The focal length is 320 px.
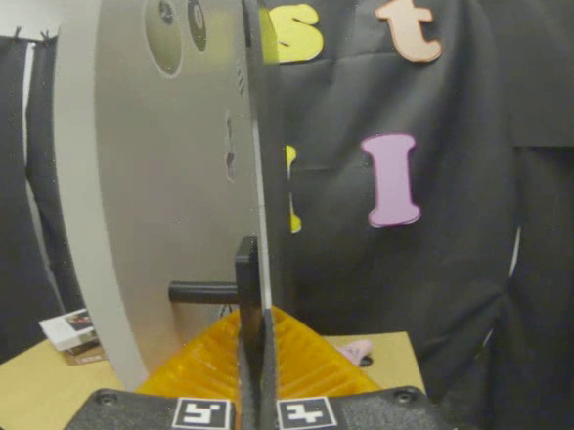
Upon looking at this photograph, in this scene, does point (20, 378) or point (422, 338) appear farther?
point (422, 338)

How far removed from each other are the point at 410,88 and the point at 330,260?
682 millimetres

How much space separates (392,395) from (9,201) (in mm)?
1430

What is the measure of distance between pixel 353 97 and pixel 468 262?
2.411 ft

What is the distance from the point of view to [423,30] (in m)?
0.819

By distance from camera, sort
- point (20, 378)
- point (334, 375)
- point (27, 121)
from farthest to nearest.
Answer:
point (27, 121) → point (20, 378) → point (334, 375)

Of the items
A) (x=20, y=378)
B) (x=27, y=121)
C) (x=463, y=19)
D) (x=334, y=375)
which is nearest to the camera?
(x=334, y=375)

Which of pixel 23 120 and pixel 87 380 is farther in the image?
pixel 23 120

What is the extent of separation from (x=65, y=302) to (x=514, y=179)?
184.1 cm

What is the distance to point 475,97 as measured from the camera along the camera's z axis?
0.845 meters

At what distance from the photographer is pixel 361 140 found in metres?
0.942

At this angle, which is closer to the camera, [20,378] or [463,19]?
[20,378]

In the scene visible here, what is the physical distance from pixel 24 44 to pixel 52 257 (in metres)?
1.144

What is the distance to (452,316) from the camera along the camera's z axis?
1021mm

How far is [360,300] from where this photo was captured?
1.053m

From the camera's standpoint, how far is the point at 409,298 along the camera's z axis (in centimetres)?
103.0

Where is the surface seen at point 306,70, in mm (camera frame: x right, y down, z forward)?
(73, -522, 923)

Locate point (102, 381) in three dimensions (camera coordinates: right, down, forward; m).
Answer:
(-0.462, 0.516, 0.627)

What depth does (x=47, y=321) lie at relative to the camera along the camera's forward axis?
2.351 feet

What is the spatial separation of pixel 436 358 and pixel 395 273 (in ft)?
1.654

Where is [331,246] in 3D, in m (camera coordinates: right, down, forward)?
(0.146, 0.118, 1.025)

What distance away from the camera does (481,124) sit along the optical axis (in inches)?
33.96

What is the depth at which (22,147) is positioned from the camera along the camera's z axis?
38.77 inches
